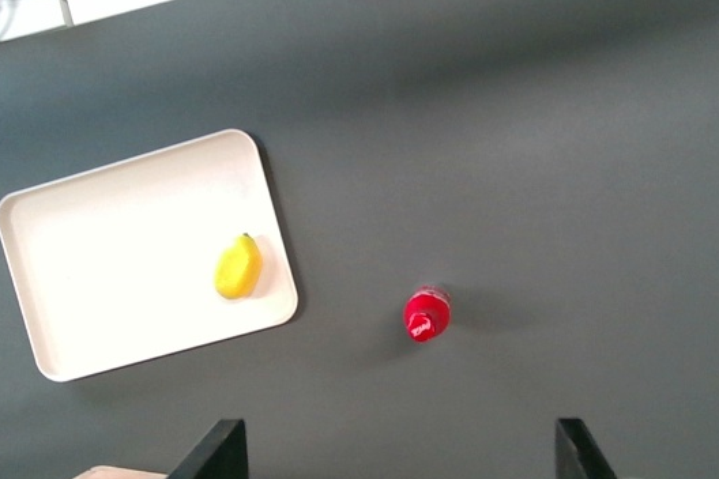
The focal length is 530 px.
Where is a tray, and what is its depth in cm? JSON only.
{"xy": [110, 275], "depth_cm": 70.3}
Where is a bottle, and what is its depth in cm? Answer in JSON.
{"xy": [425, 316], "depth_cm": 53.1}
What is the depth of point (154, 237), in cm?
70.0
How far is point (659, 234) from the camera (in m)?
0.678
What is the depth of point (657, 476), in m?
0.686
